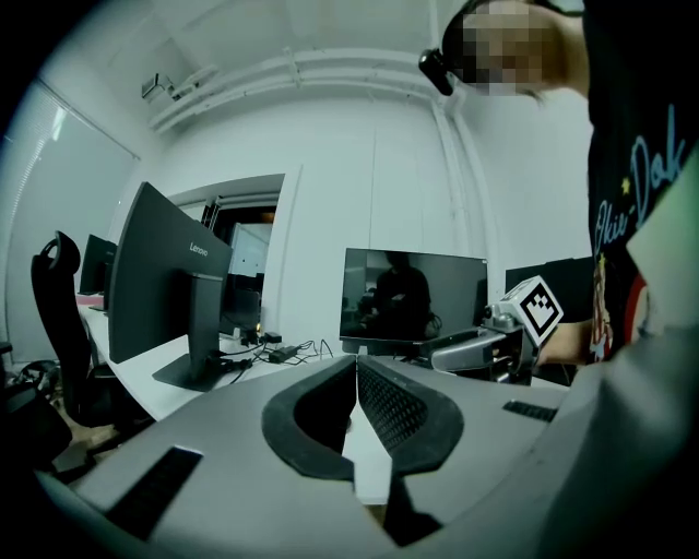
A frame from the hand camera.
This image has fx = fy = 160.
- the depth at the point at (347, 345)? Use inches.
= 27.3
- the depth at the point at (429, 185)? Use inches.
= 36.3
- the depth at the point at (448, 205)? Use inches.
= 35.5
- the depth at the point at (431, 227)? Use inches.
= 34.8
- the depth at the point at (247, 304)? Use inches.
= 29.1
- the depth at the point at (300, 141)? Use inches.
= 39.0
